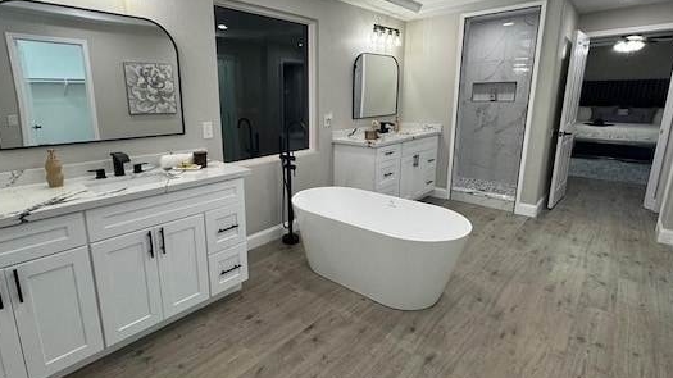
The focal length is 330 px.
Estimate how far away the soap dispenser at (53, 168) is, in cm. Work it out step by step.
Edge pixels: (48, 149), (57, 187)
True size ~ 21.2 cm
Size in the image = sqrt((57 - 48)**2 + (187 - 149)**2) = 39 px
Distance = focal length * true size / size in the image = 330 * 21.2 / 39 = 179.4 cm
